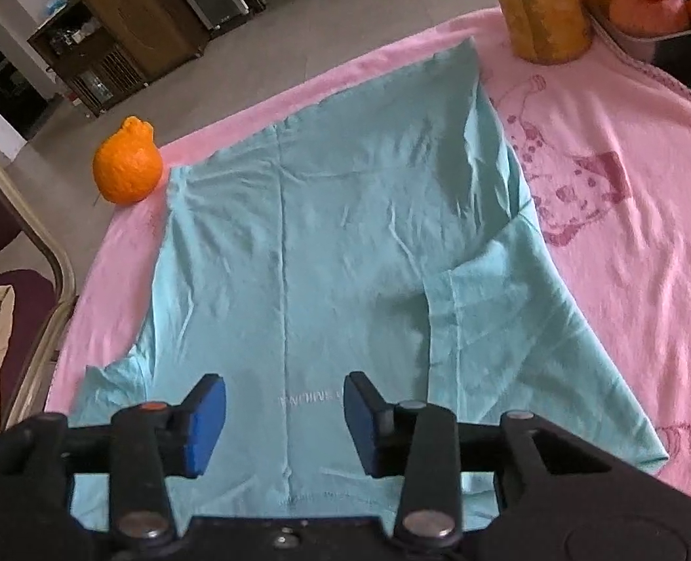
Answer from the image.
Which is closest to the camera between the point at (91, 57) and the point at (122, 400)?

The closer one is the point at (122, 400).

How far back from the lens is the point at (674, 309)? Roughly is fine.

I'd estimate 0.25 meters.

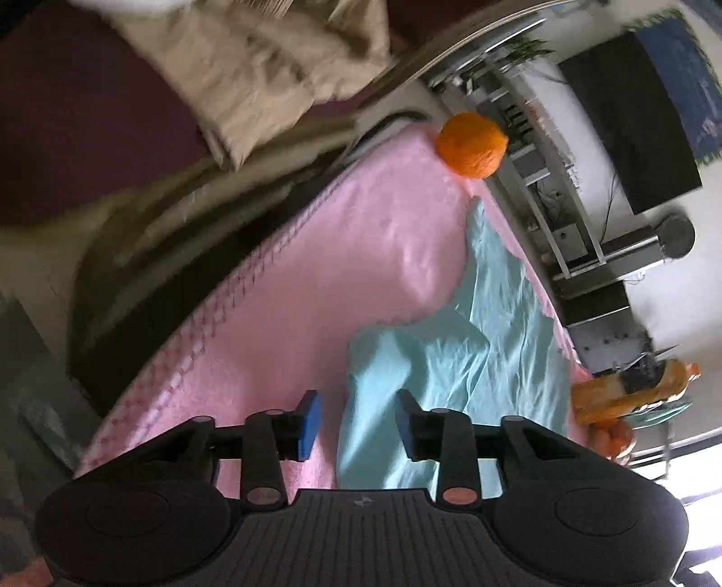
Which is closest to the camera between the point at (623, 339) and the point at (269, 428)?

The closer one is the point at (269, 428).

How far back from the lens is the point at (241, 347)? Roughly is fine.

I'd estimate 0.16 meters.

